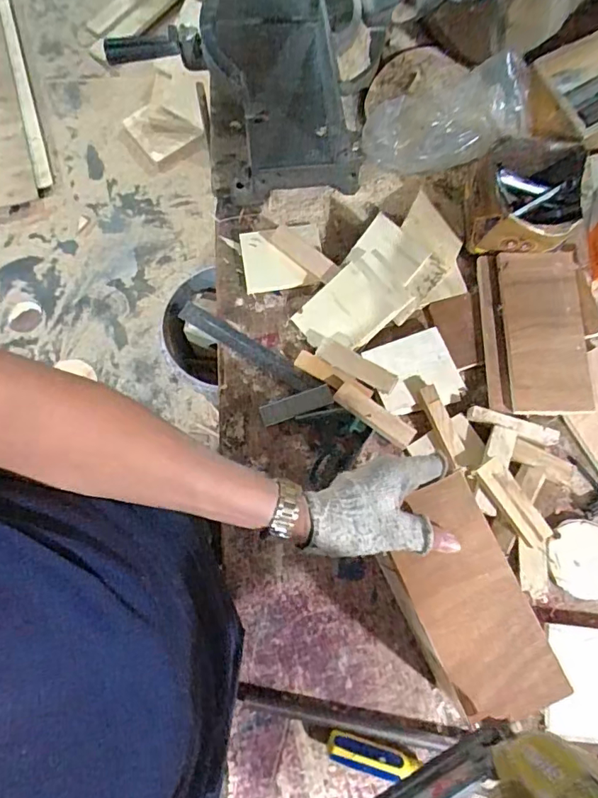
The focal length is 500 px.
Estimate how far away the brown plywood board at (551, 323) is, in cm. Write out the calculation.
Endpoints: (537, 253), (553, 413)
Physical span: about 18.8 cm
Span in pixels = sqrt((553 - 537)^2 + (413 - 253)^2) = 161 px
Depth = focal length * physical span / span in pixels = 500 * 18.8 / 161 = 58.4 cm
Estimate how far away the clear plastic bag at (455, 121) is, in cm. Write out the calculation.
Endpoints: (364, 156), (528, 81)
Physical span: about 22.1 cm
Span in pixels = sqrt((528 - 364)^2 + (156 - 81)^2) = 180 px
Depth = focal length * physical span / span in pixels = 500 * 22.1 / 180 = 61.4 cm
